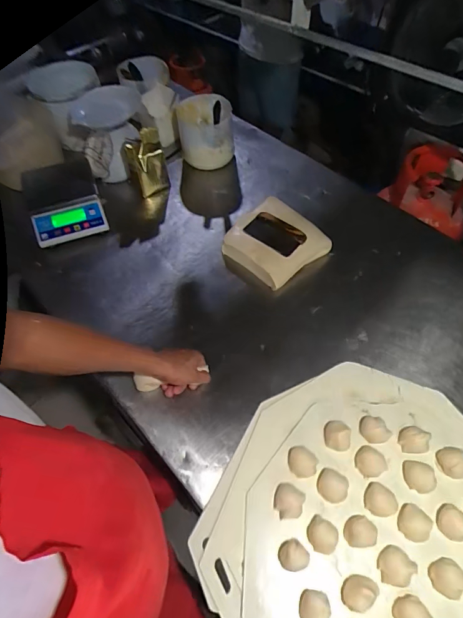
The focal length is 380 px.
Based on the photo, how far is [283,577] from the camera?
57.9 centimetres

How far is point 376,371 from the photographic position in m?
0.754

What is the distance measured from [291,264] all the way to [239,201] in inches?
12.49

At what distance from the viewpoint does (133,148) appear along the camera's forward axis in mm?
1019

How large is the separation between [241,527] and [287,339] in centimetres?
38.5

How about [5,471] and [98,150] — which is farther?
[98,150]

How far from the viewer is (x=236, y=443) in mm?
709

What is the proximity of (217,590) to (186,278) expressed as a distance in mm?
626

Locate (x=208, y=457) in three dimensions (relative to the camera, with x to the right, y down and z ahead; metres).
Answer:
(-0.042, 0.275, 0.700)

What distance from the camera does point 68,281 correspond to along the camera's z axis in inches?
36.99

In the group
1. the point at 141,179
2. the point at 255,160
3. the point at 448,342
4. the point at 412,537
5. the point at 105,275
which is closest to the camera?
the point at 412,537

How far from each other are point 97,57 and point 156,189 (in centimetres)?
171.0

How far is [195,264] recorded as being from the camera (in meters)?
0.964

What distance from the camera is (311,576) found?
0.576 meters

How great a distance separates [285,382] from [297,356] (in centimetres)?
6.3

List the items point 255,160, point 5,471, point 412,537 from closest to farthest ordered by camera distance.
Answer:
point 5,471 → point 412,537 → point 255,160

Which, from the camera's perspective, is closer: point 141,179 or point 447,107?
point 141,179

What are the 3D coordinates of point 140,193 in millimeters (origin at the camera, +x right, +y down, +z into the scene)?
(-273, -346, 1132)

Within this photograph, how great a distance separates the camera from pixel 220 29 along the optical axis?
208.3 centimetres

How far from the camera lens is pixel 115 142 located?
3.614ft

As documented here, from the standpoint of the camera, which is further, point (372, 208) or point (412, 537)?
point (372, 208)

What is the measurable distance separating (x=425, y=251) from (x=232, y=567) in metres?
0.796

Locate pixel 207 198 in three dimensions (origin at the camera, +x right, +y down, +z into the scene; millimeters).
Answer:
(-71, -324, 1113)
